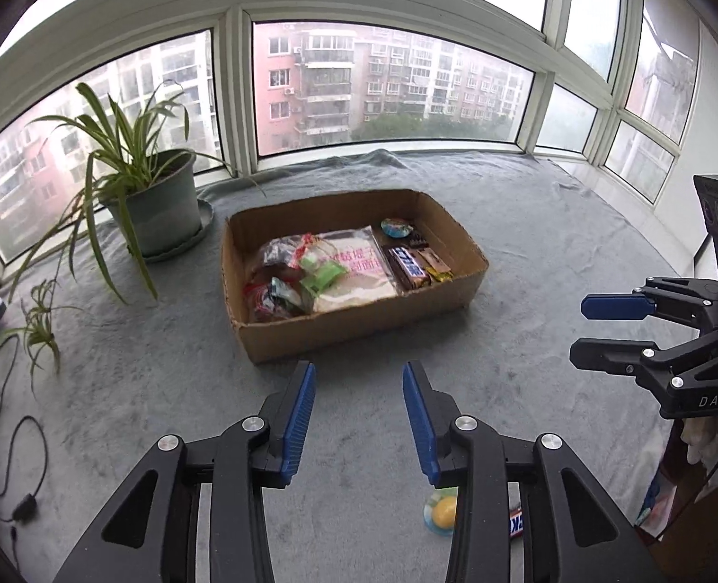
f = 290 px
Q: Determine the distance from the potted spider plant at [152, 207] to the cardboard box at [356, 325]. In centimeters, please. No need to be exact. Digits only.
A: 28
Q: Along the viewing direction, how far away is the potted spider plant at [152, 207]? In centimeters, please. No need to be exact. Digits only.
A: 28
Q: Tell me if the cardboard box at [356, 325] is nearer to the camera than 50 centimetres.
A: Yes
Q: What's the z-distance of the round yellow-centred jelly cup at [443, 512] from the camera? In centimeters, please. No need to be exact. Digits only.
A: 17
Q: How far back from the lens is the point at [288, 188]? In centimeters, please. No need to be exact. Digits only.
A: 48
Q: Camera-to-large pink-and-white pack at [353, 268] range? In centimeters, please. No need to be exact. Digits only.
A: 29
Q: Work out how far the point at [311, 317] is from the camera's viewpoint. In centimeters, please. No need to be exact. Digits only.
A: 22
Q: Need depth of the point at [218, 369] from the camera. In centimeters, please. No need to be exact. Digits only.
A: 25
